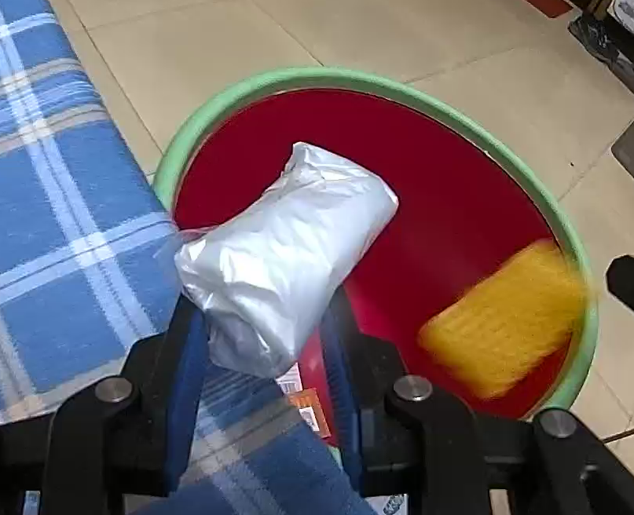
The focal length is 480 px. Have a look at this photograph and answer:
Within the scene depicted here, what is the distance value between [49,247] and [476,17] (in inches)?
72.36

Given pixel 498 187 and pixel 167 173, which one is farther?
pixel 498 187

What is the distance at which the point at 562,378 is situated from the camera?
0.209 m

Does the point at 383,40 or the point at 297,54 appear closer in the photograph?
the point at 297,54

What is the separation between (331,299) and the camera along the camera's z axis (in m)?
0.113

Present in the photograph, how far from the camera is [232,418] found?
15.4 centimetres

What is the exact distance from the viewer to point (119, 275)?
165 millimetres

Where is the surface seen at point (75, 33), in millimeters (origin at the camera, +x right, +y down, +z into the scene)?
(-599, -541, 993)

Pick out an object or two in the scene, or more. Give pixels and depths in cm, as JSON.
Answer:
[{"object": "crumpled silver foil packet", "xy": [288, 256], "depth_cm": 10.7}]

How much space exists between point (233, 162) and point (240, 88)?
4.6 centimetres

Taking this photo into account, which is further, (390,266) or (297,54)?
(297,54)

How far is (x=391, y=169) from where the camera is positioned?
344mm

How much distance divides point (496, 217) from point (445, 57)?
1.230 m

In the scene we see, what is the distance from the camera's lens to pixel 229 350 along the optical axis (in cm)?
10.8

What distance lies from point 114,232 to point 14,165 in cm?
5.6

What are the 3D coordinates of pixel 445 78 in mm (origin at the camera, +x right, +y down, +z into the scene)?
(384, -507, 1301)

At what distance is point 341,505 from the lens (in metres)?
0.149

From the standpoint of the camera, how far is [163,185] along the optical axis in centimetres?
21.4
